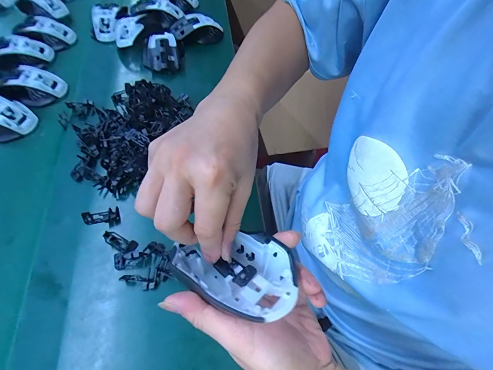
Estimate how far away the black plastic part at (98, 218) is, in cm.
38.0
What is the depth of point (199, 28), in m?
0.59
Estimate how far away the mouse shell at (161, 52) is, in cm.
55.5
